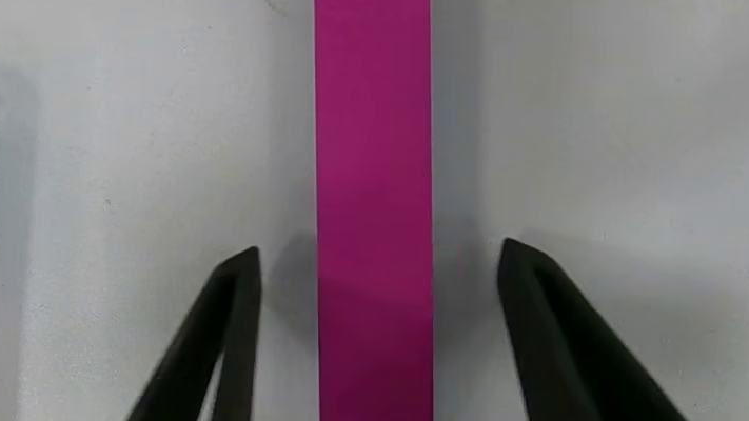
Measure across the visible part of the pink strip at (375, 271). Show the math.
Real size ≈ 2.1 cm
Edge pixels: (318, 272), (432, 271)
Size in pixels = √((432 − 318)² + (272 − 271)²) = 114 px
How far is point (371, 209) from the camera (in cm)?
12.8
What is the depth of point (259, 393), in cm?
13.1
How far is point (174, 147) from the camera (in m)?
0.131
